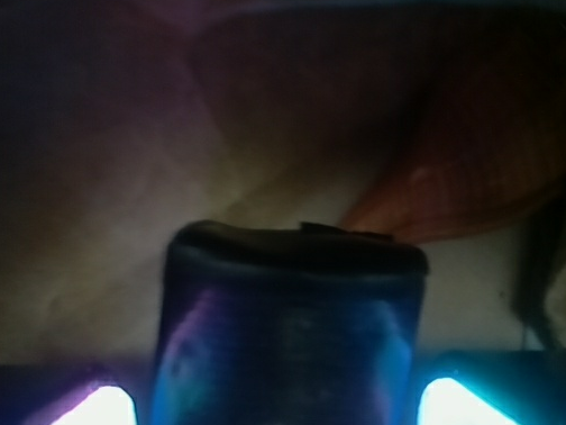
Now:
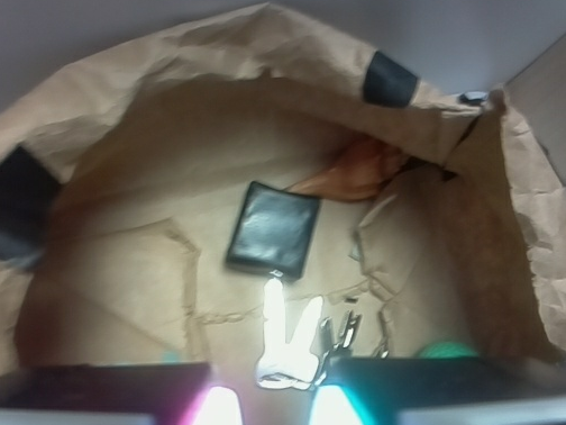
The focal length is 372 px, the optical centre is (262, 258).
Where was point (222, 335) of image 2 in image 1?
out of view
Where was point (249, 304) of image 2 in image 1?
out of view
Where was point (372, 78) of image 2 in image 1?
out of view
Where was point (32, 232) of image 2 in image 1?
out of view
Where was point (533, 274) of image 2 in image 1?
out of view
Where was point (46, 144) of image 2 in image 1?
out of view
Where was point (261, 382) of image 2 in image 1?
out of view
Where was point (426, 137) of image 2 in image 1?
out of view
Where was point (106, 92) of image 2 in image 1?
out of view
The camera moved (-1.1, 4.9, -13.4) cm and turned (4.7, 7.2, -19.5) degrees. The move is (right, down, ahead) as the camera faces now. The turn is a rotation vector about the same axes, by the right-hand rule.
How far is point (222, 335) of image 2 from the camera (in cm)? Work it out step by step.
In image 1: out of view, so can't triangulate
Depth ≈ 20.7 cm
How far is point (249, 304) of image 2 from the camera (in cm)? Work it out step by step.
In image 1: out of view, so can't triangulate
Depth ≈ 21.1 cm
